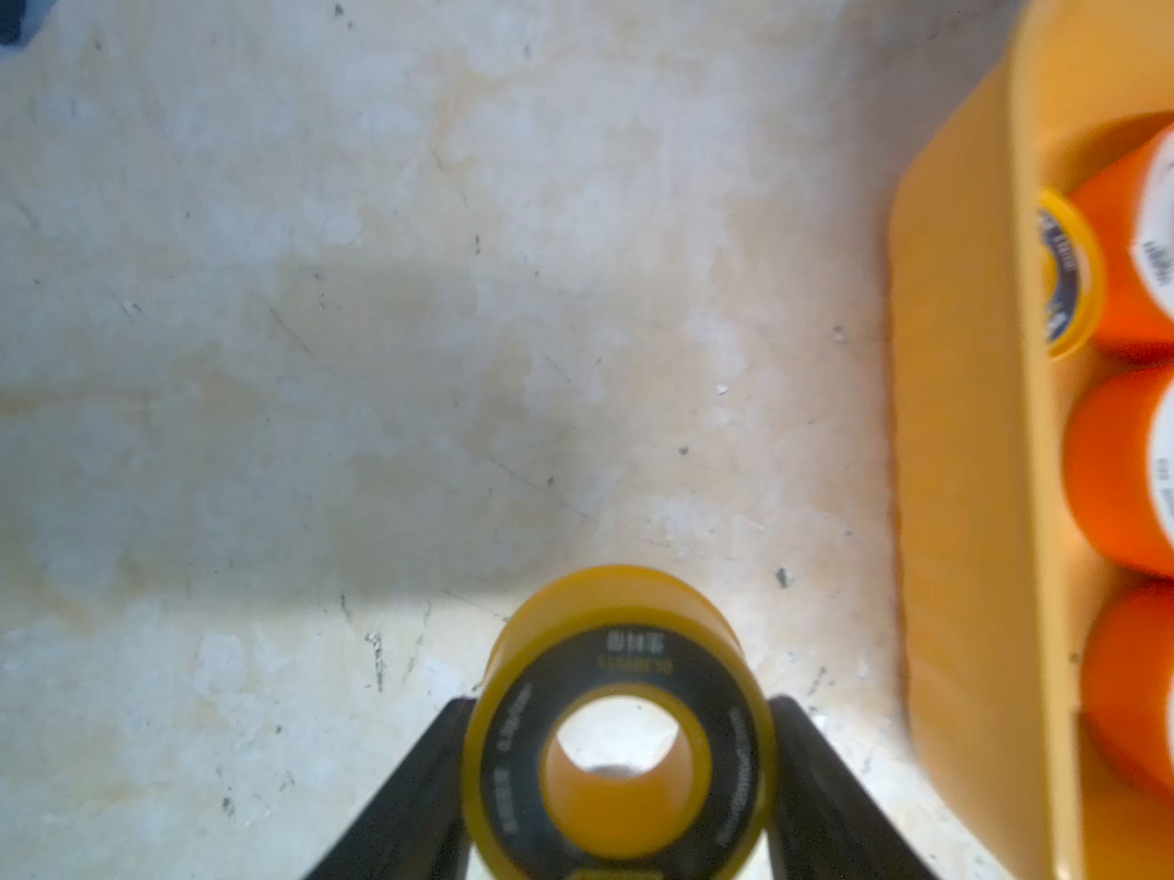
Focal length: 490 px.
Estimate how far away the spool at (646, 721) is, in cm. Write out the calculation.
Physical span ≈ 4.8 cm
Edges: (470, 724), (770, 720)
Apparent span = √((770 - 470)² + (724 - 720)²) = 300 px
Distance = focal length × physical span / apparent span = 490 × 4.8 / 300 = 7.8 cm
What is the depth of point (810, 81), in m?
0.178
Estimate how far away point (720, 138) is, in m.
0.173
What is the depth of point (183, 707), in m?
0.143
